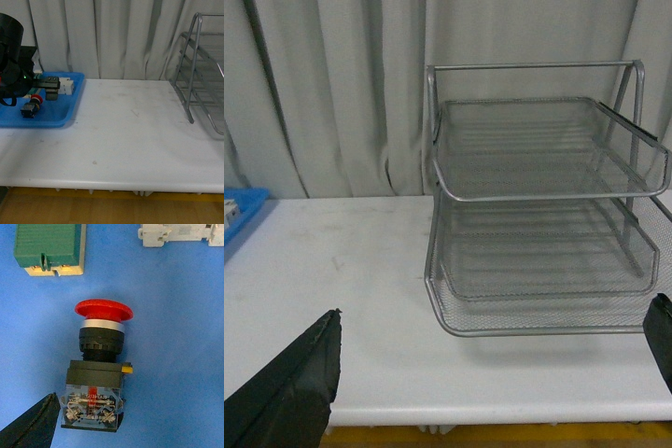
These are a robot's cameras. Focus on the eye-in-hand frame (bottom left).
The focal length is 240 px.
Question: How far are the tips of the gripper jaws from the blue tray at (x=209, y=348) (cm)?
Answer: It's 8.9 cm.

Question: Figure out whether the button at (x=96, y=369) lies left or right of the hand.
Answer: Should be left.

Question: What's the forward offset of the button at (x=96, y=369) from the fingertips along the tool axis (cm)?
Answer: Something like 3.8 cm.

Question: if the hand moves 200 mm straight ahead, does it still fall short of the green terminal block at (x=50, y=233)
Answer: Nope.

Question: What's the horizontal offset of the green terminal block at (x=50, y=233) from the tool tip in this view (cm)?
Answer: It comes to 6.4 cm to the left.

